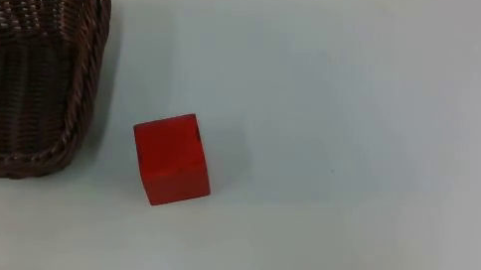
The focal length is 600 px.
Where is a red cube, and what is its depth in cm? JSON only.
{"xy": [171, 159], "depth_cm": 44.8}
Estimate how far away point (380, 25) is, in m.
0.541
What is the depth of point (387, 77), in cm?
51.6
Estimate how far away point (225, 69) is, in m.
0.539
